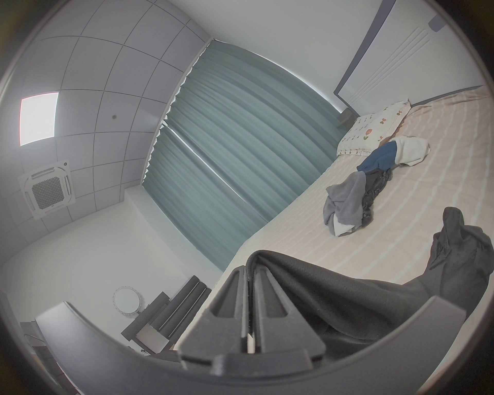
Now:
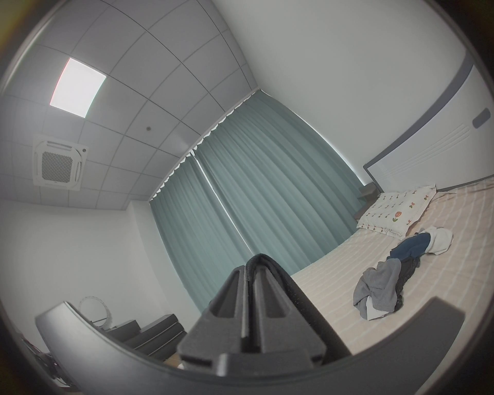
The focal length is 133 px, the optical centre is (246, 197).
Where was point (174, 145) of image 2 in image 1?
[145, 122]
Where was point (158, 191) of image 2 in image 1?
[146, 171]
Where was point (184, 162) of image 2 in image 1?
[160, 135]
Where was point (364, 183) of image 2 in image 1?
[340, 111]
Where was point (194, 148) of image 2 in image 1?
[165, 118]
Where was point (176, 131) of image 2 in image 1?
[141, 108]
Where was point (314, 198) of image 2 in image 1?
[291, 134]
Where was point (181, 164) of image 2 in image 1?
[157, 138]
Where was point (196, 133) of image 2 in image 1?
[162, 103]
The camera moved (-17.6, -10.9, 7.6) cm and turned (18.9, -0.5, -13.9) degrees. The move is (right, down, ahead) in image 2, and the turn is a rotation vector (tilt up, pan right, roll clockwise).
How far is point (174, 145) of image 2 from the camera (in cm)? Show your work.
Same point in image 1: (145, 122)
Lens distortion: too large to triangulate
Depth ≈ 205.7 cm
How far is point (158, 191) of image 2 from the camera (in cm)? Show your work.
Same point in image 1: (146, 171)
Lens distortion: too large to triangulate
Depth ≈ 264.3 cm
